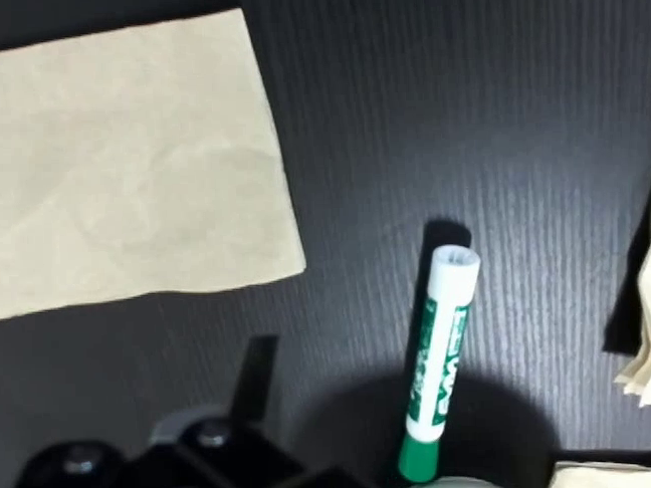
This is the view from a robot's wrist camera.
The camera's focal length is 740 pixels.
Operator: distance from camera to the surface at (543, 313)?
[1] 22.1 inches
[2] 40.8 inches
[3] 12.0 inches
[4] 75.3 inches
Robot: [3]
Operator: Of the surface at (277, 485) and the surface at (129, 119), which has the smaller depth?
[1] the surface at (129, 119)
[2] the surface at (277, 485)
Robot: [2]
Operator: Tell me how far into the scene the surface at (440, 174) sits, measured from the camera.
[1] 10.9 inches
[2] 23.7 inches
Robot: [1]
